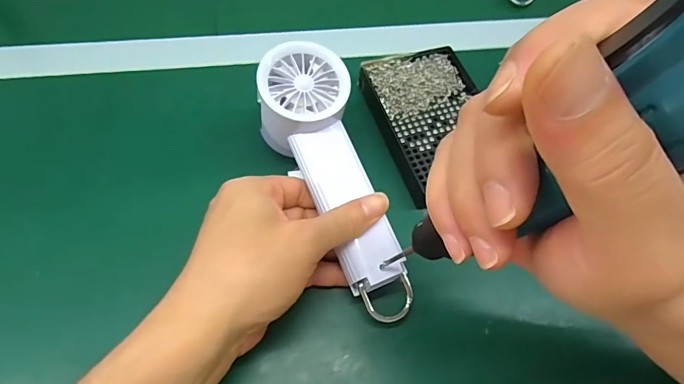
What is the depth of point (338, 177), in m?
0.265
